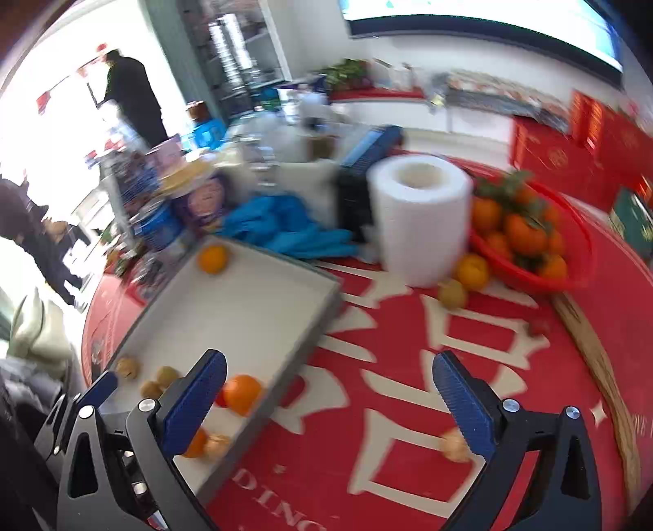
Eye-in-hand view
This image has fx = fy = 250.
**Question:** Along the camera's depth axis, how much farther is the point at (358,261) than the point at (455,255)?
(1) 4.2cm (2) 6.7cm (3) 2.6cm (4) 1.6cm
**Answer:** (2)

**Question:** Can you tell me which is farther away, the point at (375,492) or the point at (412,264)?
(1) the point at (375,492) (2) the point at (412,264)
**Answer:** (2)

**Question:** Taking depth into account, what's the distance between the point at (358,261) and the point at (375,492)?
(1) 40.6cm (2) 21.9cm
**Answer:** (2)

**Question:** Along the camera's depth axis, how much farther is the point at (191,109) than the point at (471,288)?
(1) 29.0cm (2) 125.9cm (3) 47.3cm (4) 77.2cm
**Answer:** (2)

